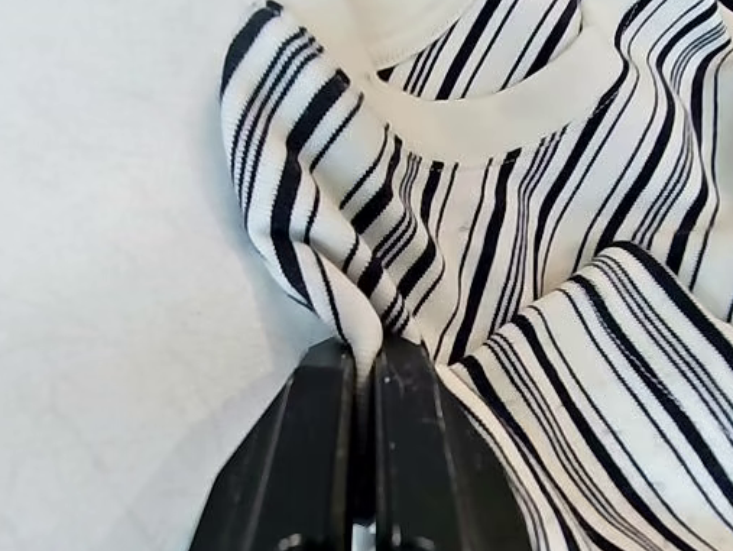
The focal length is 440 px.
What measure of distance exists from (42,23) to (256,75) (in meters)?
0.04

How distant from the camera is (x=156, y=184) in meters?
0.09

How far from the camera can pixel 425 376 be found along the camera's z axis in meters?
0.07

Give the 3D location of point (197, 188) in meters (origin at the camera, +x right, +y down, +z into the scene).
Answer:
(-0.034, -0.017, 0.092)

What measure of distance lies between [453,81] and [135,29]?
79mm

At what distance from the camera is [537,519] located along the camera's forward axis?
86mm

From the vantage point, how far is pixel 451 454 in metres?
0.06

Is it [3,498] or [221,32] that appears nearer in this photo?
[3,498]

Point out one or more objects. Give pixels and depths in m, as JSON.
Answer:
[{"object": "black-and-white striped cloth T-shirt", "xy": [564, 243], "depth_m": 0.133}]

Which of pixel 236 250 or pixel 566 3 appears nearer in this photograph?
pixel 236 250

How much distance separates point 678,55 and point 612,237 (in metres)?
0.09

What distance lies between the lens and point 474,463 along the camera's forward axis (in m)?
0.06

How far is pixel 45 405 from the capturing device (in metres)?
0.07

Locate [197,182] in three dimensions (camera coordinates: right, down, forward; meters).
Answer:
(-0.034, -0.018, 0.092)

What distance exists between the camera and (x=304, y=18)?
109mm

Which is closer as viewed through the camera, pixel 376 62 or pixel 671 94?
pixel 376 62

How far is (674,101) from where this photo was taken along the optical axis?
16.2cm
